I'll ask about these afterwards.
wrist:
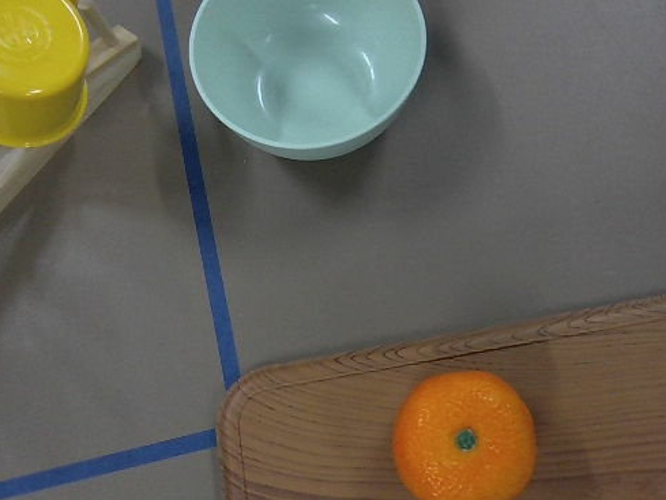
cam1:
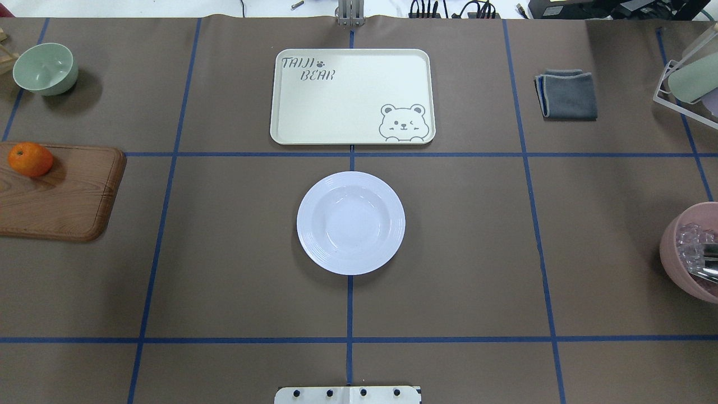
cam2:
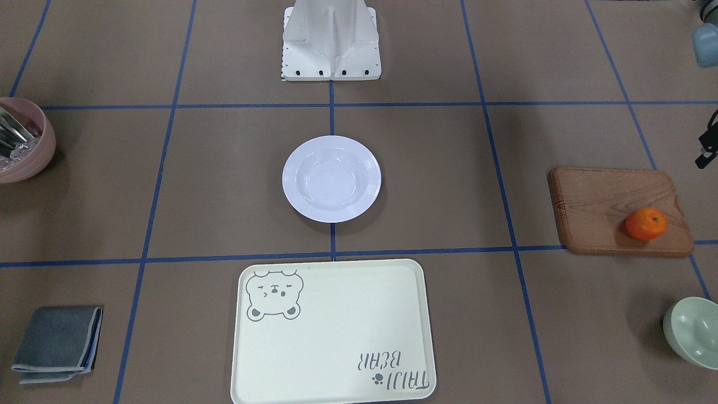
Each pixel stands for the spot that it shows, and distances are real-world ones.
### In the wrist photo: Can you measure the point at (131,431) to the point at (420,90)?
Best guess: 27.2 centimeters.

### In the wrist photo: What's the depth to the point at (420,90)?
I'd estimate 41.0 centimeters.

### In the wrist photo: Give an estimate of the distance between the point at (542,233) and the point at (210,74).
About 21.7 centimeters, straight-line.

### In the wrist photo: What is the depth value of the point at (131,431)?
Roughly 36.1 centimeters from the viewpoint.

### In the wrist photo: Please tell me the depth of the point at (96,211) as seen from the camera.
Somewhere near 40.1 centimeters.

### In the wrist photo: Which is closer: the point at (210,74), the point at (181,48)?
That would be the point at (210,74).

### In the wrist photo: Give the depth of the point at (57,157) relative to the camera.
I'd say 41.3 centimeters.

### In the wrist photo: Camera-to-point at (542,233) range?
Its depth is about 37.6 centimeters.

